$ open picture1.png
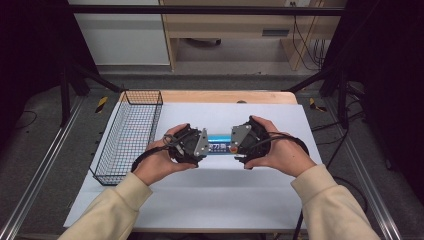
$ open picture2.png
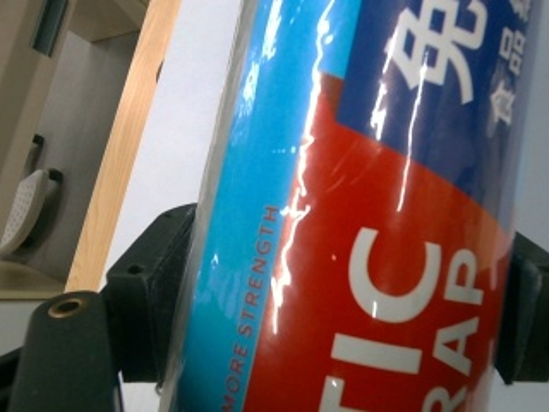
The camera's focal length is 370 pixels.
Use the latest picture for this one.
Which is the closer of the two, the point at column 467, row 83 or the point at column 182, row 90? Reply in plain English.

Of the point at column 467, row 83 and the point at column 182, row 90, the one in front from the camera's view is the point at column 467, row 83.

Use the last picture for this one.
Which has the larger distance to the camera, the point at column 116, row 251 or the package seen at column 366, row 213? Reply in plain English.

Comparing how far the point at column 116, row 251 and the package seen at column 366, row 213 are from the camera, the farther is the point at column 116, row 251.

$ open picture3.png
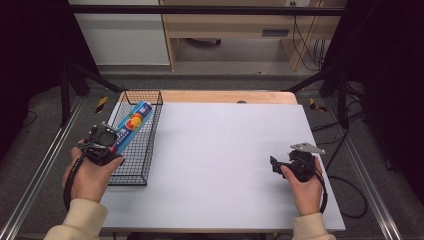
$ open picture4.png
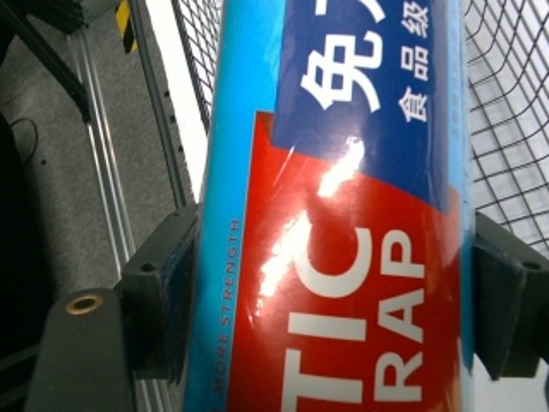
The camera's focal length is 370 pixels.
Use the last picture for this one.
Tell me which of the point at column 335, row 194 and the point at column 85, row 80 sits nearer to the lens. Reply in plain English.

Between the point at column 335, row 194 and the point at column 85, row 80, the lens is nearest to the point at column 335, row 194.

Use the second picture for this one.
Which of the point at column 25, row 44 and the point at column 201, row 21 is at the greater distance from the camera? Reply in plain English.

Comparing the point at column 25, row 44 with the point at column 201, row 21, the object at greater depth is the point at column 25, row 44.

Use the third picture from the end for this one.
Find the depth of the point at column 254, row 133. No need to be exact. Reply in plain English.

Along the camera's viewing axis, the point at column 254, row 133 is 6 centimetres out.

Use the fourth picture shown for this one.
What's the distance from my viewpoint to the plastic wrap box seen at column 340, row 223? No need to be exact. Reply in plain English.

The depth of the plastic wrap box seen at column 340, row 223 is 6 centimetres.

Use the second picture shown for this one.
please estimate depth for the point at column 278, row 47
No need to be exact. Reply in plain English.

The point at column 278, row 47 appears at a camera distance of 6 centimetres.

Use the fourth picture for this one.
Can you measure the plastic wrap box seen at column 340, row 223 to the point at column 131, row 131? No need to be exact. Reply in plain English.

Taking depth into account, the plastic wrap box seen at column 340, row 223 and the point at column 131, row 131 are 118 centimetres apart.

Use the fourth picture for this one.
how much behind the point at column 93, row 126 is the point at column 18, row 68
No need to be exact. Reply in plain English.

Relative to the camera, the point at column 18, row 68 is deeper than the point at column 93, row 126 by 18 centimetres.

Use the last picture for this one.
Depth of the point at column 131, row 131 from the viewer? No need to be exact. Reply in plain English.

The depth of the point at column 131, row 131 is 113 centimetres.

